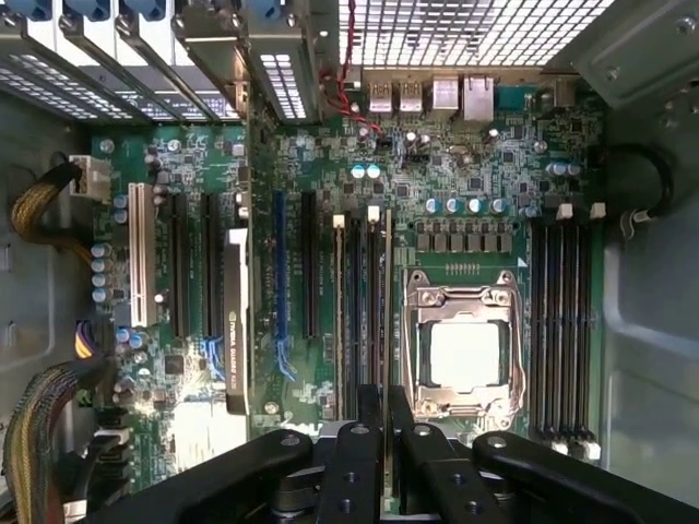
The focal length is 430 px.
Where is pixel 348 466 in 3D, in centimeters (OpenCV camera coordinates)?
(0.0, 4.2, 8.9)

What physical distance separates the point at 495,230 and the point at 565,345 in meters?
0.09

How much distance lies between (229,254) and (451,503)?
6.02 inches

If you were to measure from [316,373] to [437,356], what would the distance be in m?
0.08

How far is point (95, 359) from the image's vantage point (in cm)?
21.6

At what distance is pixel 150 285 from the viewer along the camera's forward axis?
0.26 metres

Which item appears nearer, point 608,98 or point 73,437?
point 608,98

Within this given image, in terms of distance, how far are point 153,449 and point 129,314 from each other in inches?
3.48

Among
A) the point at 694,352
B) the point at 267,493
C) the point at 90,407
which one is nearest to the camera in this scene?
the point at 267,493

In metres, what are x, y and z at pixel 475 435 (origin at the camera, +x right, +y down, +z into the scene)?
(0.081, 0.107, 0.273)

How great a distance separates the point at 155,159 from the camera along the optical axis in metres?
0.26

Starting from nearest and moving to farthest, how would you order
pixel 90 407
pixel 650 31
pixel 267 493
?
pixel 267 493 → pixel 650 31 → pixel 90 407

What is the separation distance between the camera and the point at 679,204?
0.697 ft

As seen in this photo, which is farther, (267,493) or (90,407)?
(90,407)

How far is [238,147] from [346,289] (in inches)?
4.37

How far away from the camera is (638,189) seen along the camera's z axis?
240 mm

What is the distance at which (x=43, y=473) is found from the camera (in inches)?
7.59

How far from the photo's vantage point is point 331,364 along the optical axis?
272 mm

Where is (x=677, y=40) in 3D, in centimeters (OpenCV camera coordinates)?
(12.5, -8.6, 16.2)

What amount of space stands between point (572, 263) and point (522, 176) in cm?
6.4

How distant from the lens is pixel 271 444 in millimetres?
98

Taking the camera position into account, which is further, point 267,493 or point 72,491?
point 72,491

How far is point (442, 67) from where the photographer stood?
23.0 centimetres
